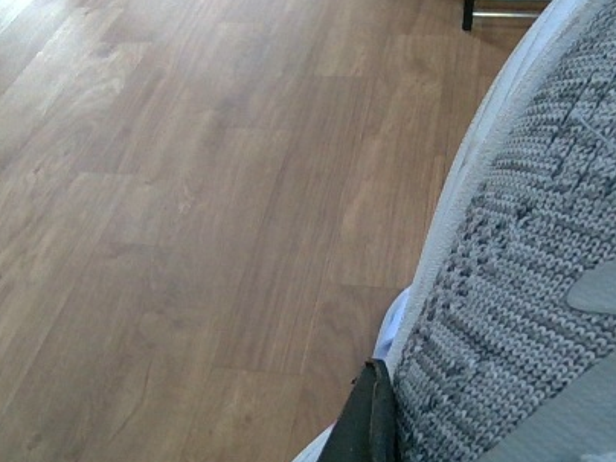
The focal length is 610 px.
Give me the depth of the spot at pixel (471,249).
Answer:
Around 87 millimeters
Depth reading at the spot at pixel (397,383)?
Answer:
Around 88 millimeters
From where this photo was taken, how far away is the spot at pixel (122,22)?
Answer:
Around 1127 millimeters
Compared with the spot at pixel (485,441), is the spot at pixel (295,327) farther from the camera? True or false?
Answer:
True
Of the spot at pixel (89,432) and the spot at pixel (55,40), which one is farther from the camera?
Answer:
The spot at pixel (55,40)
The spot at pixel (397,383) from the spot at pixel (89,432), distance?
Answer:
Around 582 millimeters
